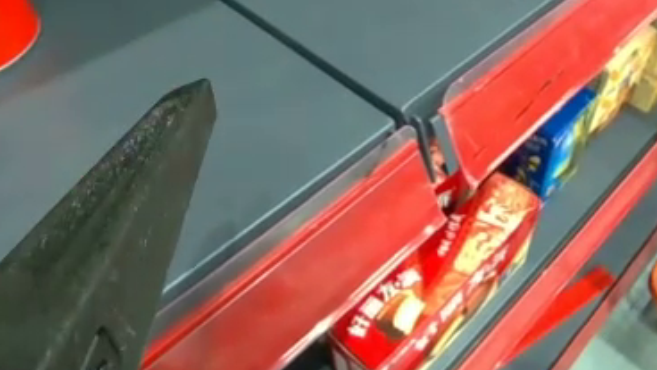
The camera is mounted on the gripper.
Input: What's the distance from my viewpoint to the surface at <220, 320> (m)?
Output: 0.197
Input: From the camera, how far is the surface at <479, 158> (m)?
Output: 0.259
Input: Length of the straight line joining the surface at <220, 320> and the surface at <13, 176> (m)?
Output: 0.104
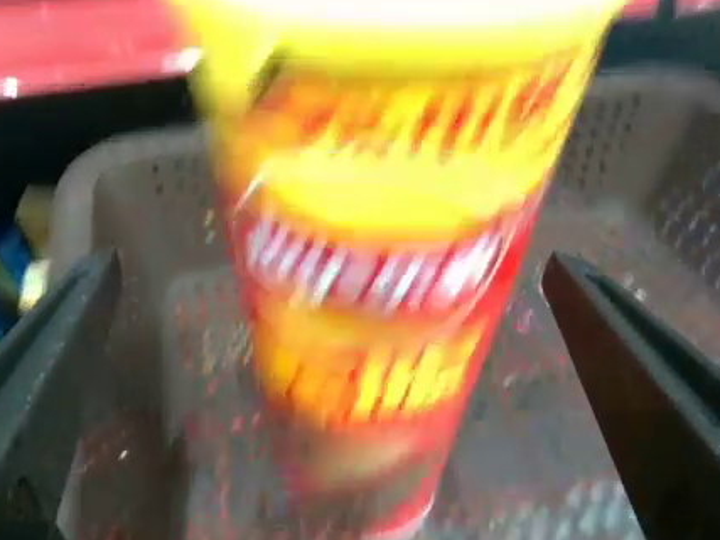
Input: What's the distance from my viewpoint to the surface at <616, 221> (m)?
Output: 0.366
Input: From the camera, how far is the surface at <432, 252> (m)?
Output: 0.094
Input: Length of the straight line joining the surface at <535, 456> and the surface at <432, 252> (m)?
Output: 0.192
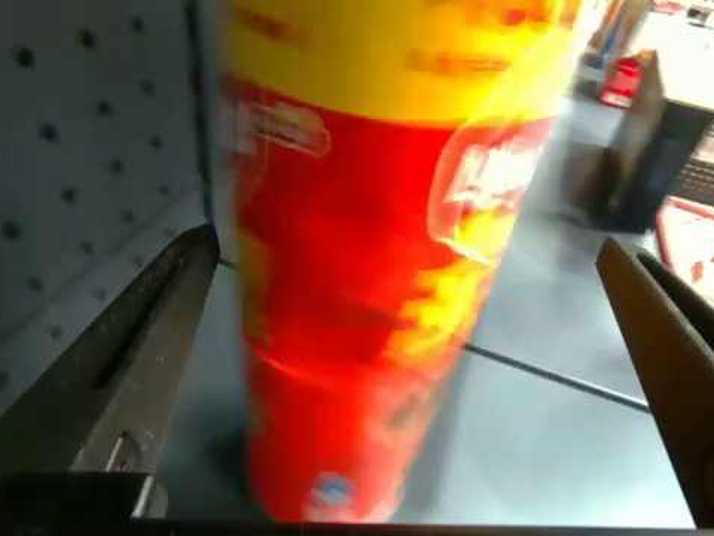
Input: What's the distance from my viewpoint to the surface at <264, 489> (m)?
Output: 0.167
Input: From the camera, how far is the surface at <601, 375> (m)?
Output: 0.259
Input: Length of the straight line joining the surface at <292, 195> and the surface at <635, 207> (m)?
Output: 0.379
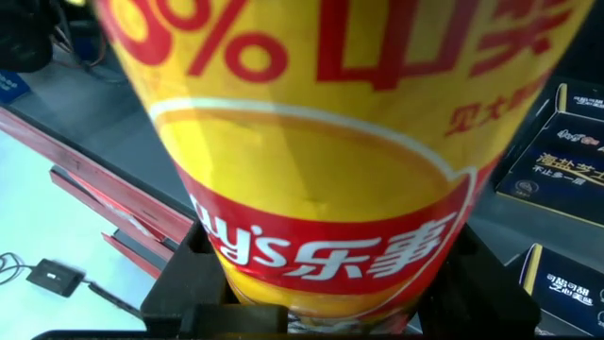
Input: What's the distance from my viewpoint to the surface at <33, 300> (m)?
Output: 1.197
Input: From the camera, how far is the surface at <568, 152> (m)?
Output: 0.224
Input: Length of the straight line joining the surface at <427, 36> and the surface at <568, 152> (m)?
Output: 0.264
